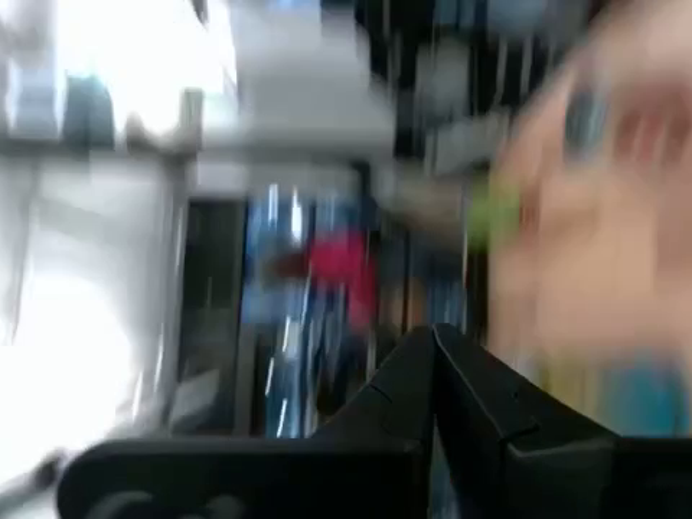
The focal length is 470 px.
**2m — is the spot at pixel 265,405 closer than that to the camera? Reply YES or NO.**
NO

**From this vantage point, how far off is the spot at pixel 111,88? Round it.**
The spot at pixel 111,88 lies at roughly 2.6m from the camera.

**From the camera's point of view, is the spot at pixel 209,283 more than 2m away? Reply YES or NO.**
YES

**How far is the spot at pixel 118,206 from me, looking through this camera? Round it.**
The camera sees the spot at pixel 118,206 at a depth of 3.2m.

**From the camera's point of view, how much farther is the spot at pixel 276,258 than the spot at pixel 578,387? Round it.**
The extra depth of the spot at pixel 276,258 over the spot at pixel 578,387 is 3.2m.

**Checking: how far is the spot at pixel 689,433 from my camera right now? Round it.**
In this image, the depth of the spot at pixel 689,433 is roughly 0.3m.

